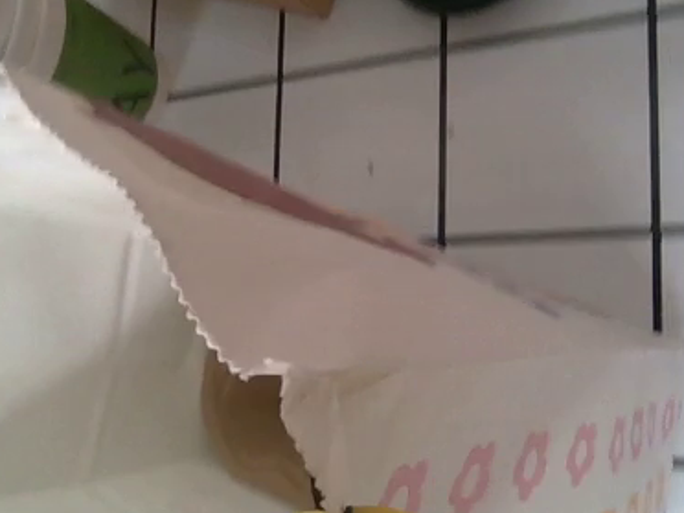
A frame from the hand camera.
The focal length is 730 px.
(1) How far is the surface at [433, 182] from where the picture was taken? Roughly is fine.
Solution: About 37 cm.
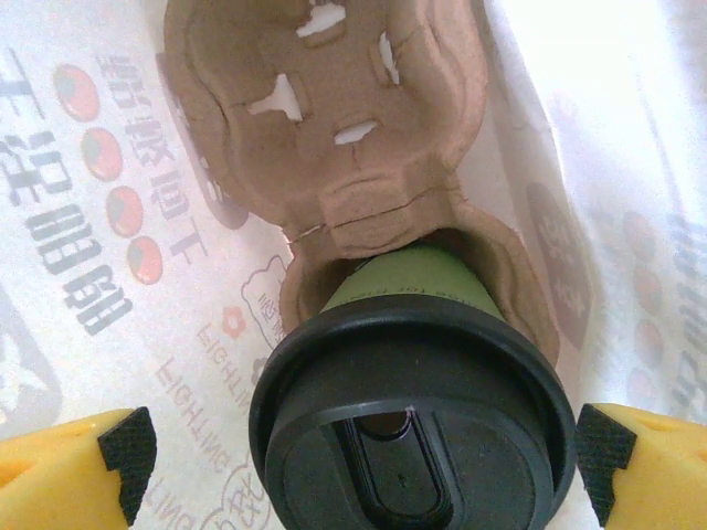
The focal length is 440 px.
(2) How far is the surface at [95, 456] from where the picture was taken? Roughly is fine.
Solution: About 7 cm.
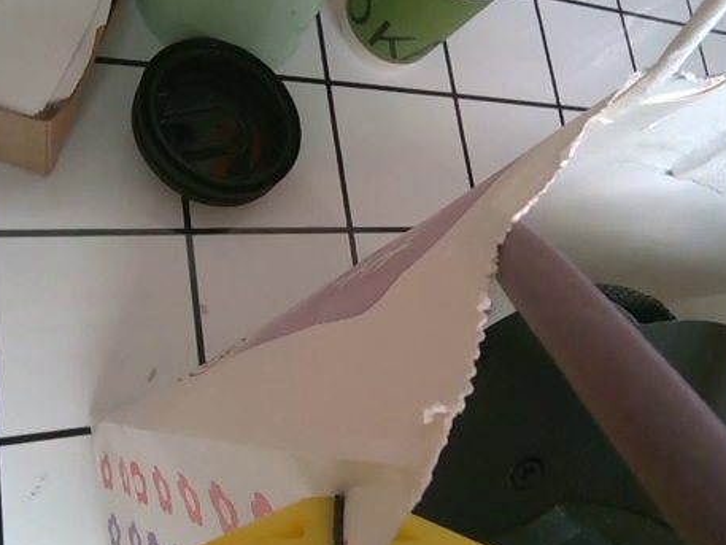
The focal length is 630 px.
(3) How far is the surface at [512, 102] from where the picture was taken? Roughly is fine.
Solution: About 48 cm.
